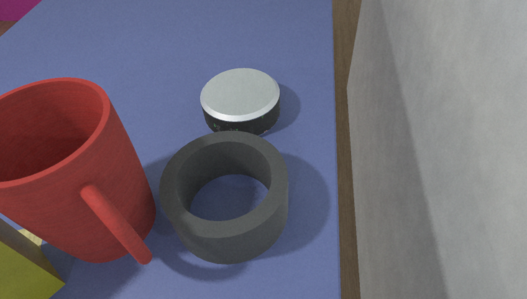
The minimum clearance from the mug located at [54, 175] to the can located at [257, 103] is 86 millimeters.
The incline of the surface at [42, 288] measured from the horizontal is 90°.
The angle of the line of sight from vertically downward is 40°.
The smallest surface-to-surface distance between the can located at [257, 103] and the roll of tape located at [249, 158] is 28 millimeters.
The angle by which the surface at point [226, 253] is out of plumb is 0°.
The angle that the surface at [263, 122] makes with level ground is 90°.
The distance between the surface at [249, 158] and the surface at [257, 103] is 66 millimeters.
